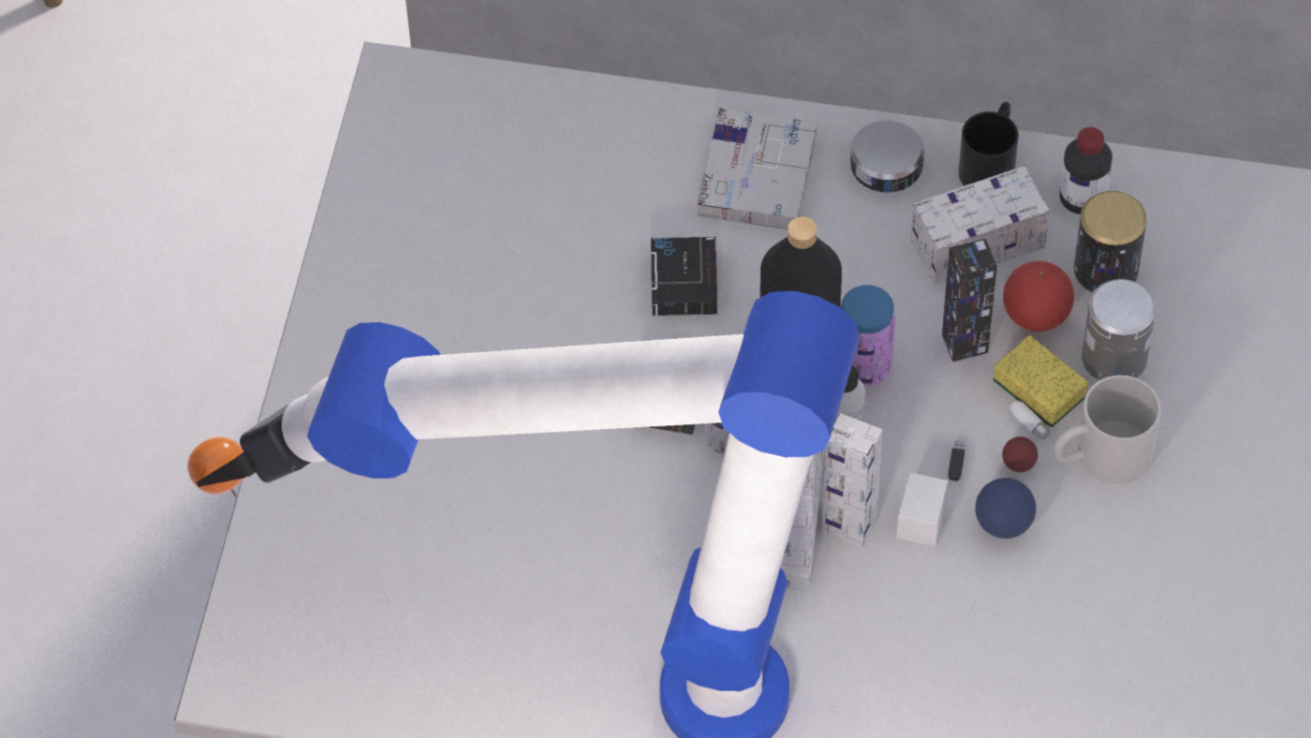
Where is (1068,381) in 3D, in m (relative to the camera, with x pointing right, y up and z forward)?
(0.461, -0.014, 4.284)

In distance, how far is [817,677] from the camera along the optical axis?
4.123 m

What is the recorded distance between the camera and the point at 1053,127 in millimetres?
4857

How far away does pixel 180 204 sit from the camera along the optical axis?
17.507 feet

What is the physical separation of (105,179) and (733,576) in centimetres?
183.4

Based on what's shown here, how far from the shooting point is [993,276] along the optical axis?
4214mm

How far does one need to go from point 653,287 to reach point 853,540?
1.283ft

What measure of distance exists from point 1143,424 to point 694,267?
541 mm

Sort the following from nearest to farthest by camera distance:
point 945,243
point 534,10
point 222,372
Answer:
point 945,243
point 534,10
point 222,372

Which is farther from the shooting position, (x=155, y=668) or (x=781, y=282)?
(x=155, y=668)

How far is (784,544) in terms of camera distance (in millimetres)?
3784

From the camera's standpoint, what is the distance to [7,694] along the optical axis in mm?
4922

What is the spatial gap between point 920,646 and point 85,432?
1460mm

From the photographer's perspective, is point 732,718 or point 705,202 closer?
point 732,718

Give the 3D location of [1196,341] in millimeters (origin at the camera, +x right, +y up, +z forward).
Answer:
(612, 31, 4349)

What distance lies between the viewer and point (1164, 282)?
14.415ft

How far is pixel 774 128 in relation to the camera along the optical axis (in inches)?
176.69
